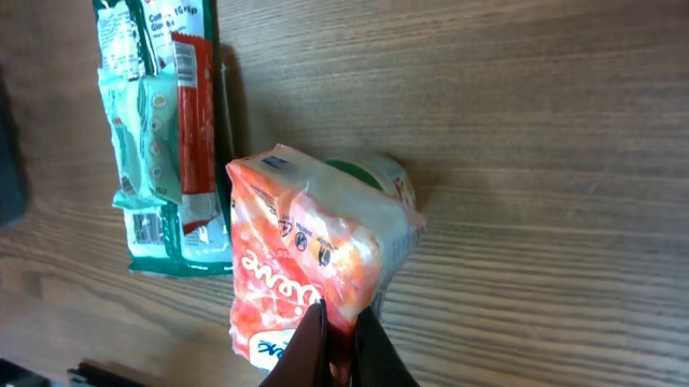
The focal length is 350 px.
pixel (x=578, y=60)-the red bar @ (x=196, y=140) closer to camera - pixel (x=578, y=60)
true distance the red bar @ (x=196, y=140) to pixel (x=474, y=103) - 8.0 inches
depth of pixel (x=389, y=333) - 10.6 inches
pixel (x=474, y=103) z-depth - 8.4 inches
depth reading for pixel (x=657, y=290) - 7.5 inches
